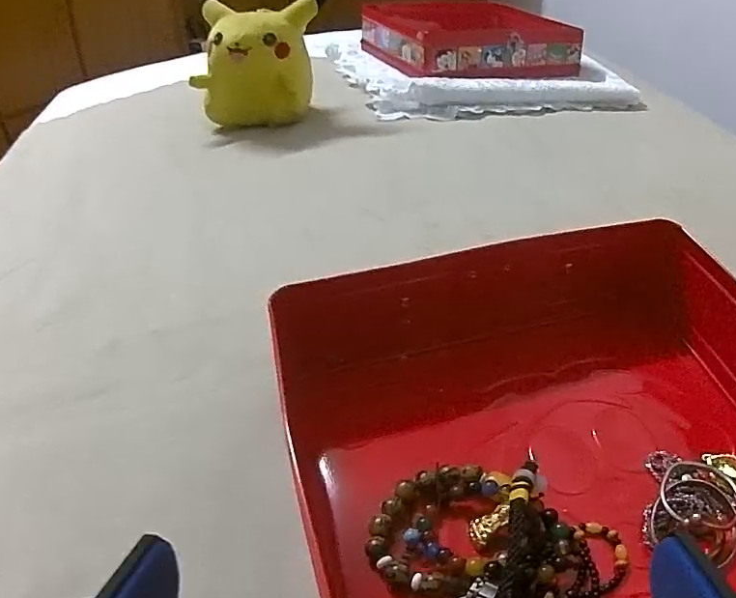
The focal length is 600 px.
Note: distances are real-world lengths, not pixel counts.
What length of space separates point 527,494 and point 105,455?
0.23m

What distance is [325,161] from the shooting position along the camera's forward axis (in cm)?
57.7

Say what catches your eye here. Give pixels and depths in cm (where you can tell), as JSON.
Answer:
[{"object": "yellow Pikachu plush", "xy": [258, 62], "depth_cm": 59.7}, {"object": "gold charm", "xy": [733, 469], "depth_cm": 25.4}, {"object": "white lace cloth", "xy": [512, 96]}, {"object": "red square tray", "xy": [483, 328], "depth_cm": 34.5}, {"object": "red decorated box", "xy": [469, 38], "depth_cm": 67.5}, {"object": "dark tassel", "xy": [521, 548], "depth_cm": 23.2}]

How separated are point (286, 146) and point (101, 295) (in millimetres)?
271

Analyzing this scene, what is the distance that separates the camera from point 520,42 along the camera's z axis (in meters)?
0.69

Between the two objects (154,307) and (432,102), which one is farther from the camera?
(432,102)

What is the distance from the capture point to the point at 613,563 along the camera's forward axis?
234mm

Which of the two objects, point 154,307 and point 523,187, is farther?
point 523,187

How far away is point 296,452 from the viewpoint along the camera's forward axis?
223 mm

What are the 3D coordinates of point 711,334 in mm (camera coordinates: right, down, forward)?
(205, 17, 314)

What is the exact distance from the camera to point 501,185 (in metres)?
0.52

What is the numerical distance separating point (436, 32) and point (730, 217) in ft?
1.31

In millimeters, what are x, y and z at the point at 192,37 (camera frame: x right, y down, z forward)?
(-656, -978, 1985)

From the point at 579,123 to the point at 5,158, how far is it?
2.561 ft

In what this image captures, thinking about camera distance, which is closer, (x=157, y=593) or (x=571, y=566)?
(x=157, y=593)

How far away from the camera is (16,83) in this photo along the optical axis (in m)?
1.76

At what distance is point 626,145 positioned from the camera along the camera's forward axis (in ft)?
1.93

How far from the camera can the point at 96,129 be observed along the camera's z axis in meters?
0.76
